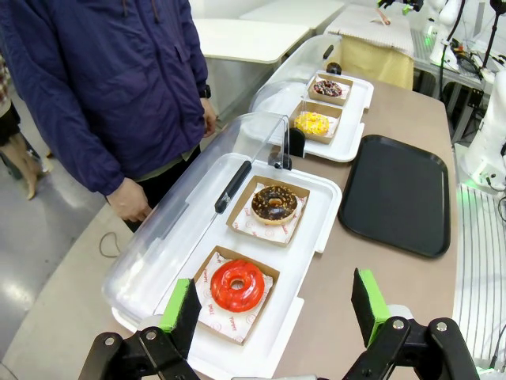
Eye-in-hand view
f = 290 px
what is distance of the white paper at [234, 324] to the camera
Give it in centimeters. Roughly 44.6 cm.
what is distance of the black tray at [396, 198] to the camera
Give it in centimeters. Roughly 61.2 cm.
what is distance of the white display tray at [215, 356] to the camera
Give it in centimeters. Roughly 40.8 cm.
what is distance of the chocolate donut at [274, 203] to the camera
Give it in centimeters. Roughly 58.3 cm.
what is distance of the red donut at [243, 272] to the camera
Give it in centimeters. Roughly 47.2 cm.
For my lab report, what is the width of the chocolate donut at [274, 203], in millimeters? Probably around 91 mm.
